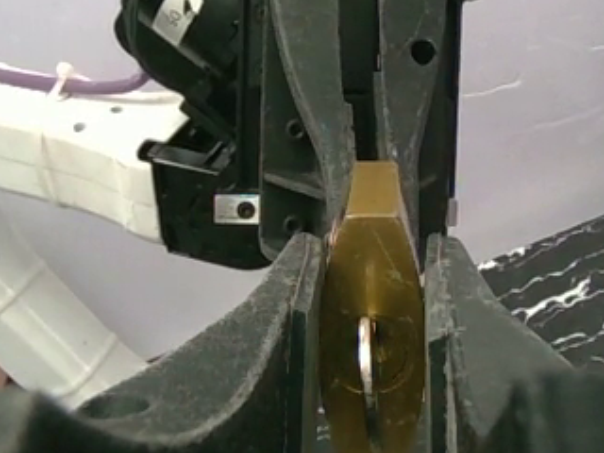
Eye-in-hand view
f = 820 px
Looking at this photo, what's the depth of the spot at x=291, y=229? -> The spot at x=291, y=229 sits about 25.8 cm away.
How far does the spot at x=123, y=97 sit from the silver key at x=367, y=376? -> Roughly 32.7 cm.
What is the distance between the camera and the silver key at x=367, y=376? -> Close to 12.4 cm.
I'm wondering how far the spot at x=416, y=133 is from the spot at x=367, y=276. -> That's roughly 10.3 cm.
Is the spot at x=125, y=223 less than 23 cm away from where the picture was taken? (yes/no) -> No.
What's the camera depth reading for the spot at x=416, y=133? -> Roughly 22.0 cm.
